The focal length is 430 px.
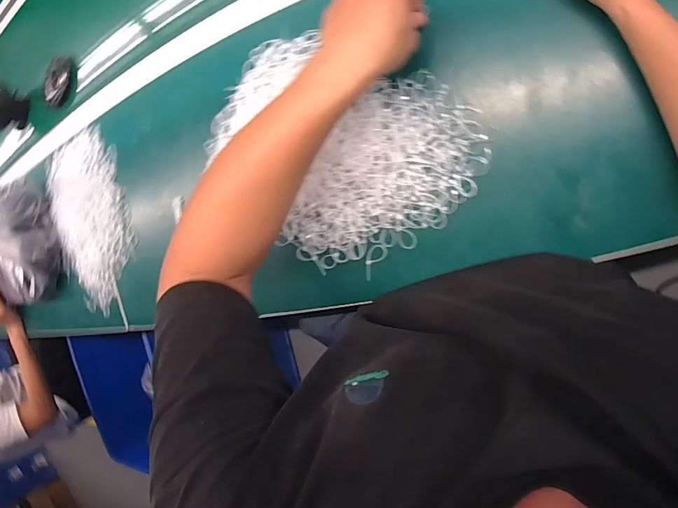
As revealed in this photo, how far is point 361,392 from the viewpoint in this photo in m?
0.262

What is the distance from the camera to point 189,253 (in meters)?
0.333

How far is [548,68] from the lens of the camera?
1.111ft

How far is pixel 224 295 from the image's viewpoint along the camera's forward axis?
1.092ft

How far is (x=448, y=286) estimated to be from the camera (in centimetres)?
39.3

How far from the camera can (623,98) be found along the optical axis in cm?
31.8

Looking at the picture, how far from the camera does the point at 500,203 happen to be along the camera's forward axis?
38.4cm

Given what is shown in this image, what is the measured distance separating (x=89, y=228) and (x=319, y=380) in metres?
0.524

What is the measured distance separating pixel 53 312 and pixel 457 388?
85.4cm

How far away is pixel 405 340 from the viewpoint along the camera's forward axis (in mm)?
317

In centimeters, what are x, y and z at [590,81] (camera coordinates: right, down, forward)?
(23.4, -15.7, 32.6)

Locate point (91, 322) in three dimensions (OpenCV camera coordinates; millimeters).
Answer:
(-462, 135, 702)

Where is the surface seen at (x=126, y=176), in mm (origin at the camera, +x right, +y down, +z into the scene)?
(-326, -114, 594)

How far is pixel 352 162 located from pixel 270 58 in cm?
16.0

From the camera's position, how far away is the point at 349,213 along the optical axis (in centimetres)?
42.8
